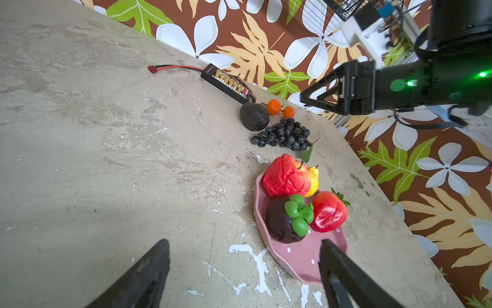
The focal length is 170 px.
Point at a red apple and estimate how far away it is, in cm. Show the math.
Location: (287, 176)
Opposite edges: (263, 177), (309, 173)
Apparent size = sqrt((309 - 263)**2 + (177 - 173)**2) = 46 px
Physical size ~ 7.2 cm
Depth = focal length * physical size / apparent size = 170 * 7.2 / 46 = 26.6 cm
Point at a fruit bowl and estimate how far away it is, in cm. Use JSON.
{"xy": [296, 256], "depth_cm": 25.5}
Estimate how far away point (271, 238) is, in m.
0.247
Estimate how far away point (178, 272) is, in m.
0.180
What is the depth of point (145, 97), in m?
0.302
